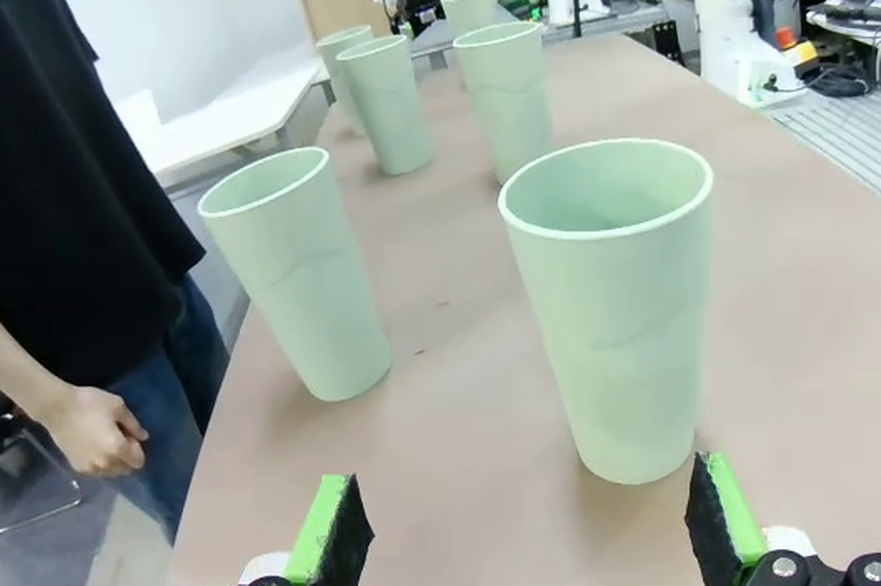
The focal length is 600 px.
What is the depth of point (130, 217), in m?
0.628
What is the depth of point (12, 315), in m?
0.479
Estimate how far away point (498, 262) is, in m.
0.511
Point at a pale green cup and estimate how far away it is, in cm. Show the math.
Pixel: (630, 383)
Edges: (541, 336), (706, 284)
Size in the image = √((706 − 541)² + (336 − 284)²) = 173 px
Actual size ≈ 7.3 cm
Depth = focal length × actual size ÷ size in the image = 600 × 7.3 ÷ 173 = 25.3 cm
